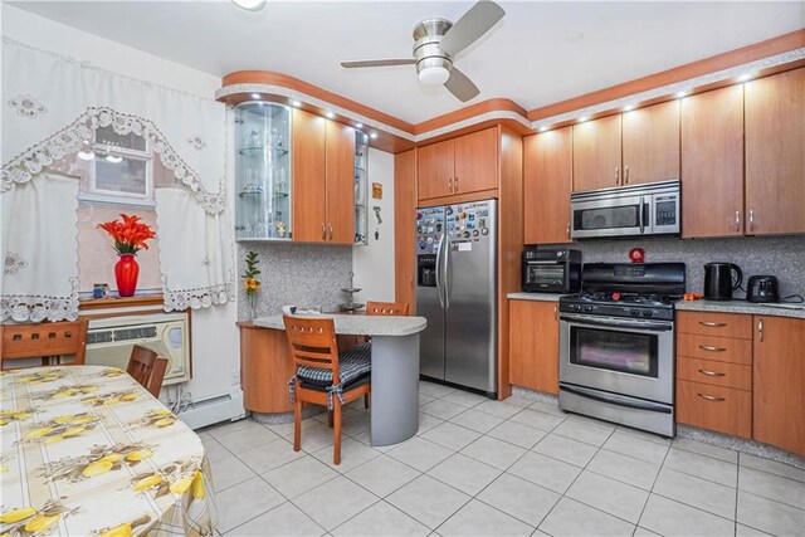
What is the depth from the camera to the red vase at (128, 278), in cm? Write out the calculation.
Edges: (126, 254), (126, 297)
Actual size across the line of sight ≈ 28.1 cm
Size in the image = 297 - 254 = 43 px
Focal length ≈ 370 px
Depth = focal length * actual size / size in the image = 370 * 28.1 / 43 = 241.8 cm
